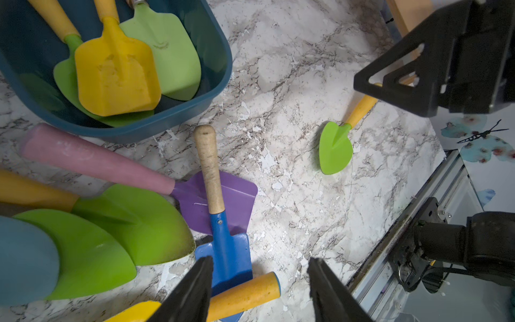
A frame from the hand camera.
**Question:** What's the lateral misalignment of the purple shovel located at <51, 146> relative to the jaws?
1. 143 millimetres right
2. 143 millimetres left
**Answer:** 2.

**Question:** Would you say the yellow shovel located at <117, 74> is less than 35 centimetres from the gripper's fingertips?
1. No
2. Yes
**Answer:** 2.

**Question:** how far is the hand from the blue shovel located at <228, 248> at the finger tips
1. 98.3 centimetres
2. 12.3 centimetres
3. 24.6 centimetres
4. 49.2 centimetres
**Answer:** 2.

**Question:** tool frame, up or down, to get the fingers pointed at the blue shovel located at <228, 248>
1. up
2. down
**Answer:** 2.

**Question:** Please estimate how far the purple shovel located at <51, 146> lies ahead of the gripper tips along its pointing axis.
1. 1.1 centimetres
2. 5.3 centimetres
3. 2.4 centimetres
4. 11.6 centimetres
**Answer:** 2.

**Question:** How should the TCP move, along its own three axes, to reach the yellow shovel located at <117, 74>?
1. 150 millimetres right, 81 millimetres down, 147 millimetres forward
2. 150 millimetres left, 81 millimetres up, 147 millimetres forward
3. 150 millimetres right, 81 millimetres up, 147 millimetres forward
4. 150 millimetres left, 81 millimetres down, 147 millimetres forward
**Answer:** 2.

